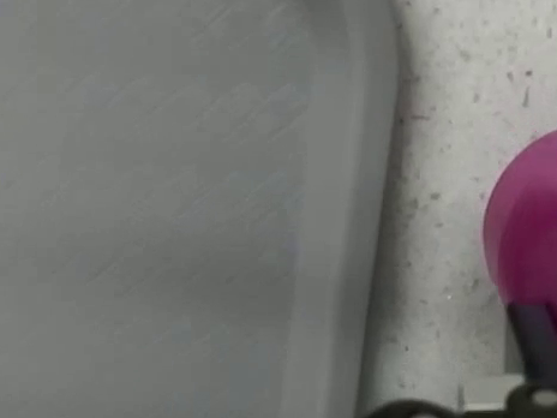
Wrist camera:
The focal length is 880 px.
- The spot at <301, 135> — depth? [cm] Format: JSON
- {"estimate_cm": 23.4}
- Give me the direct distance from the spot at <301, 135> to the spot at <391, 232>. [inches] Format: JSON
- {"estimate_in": 1.5}
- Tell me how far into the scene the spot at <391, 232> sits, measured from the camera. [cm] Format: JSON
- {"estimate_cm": 24.5}
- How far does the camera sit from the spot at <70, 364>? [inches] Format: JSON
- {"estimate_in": 10.0}
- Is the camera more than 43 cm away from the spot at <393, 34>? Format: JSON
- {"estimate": false}
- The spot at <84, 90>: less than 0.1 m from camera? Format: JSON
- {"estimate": false}
